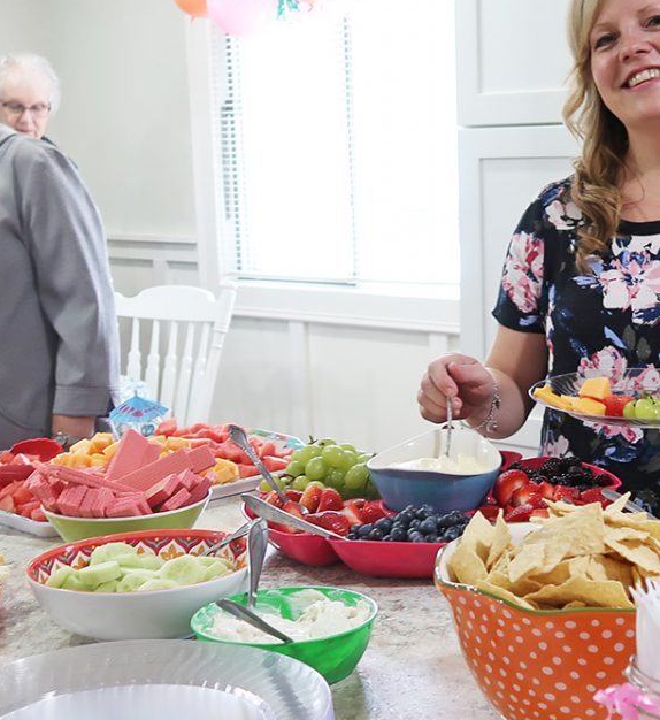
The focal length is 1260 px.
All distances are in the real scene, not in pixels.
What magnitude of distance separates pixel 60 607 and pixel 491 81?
235 cm

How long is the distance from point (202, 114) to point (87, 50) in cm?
79

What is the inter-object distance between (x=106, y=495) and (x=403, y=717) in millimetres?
590

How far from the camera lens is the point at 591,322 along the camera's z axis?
190 cm

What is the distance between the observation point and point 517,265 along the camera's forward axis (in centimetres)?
200

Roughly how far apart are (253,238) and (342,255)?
1.58 ft

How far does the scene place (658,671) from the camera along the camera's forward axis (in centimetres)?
75

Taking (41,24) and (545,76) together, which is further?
(41,24)

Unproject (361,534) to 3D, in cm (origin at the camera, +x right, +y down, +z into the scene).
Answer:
(4, 20, 145)

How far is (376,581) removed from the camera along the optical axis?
57.5 inches

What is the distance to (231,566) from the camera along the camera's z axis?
1.31 m

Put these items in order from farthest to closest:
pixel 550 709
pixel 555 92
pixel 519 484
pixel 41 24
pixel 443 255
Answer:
pixel 41 24, pixel 443 255, pixel 555 92, pixel 519 484, pixel 550 709

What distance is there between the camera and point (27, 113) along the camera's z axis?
13.9ft

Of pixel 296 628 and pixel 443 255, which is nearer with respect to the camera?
pixel 296 628

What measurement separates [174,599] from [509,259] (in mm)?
991

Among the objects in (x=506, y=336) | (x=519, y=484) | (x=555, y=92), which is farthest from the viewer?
(x=555, y=92)

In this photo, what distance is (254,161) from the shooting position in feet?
16.8

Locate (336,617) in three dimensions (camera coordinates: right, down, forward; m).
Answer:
(0.01, 0.24, 1.17)

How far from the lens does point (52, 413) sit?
7.90 ft

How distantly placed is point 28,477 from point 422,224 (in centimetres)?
296

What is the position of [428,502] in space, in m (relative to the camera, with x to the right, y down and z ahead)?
(0.12, 0.17, 1.53)

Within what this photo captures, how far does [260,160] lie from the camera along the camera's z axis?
5.10 metres

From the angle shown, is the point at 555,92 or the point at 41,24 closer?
the point at 555,92
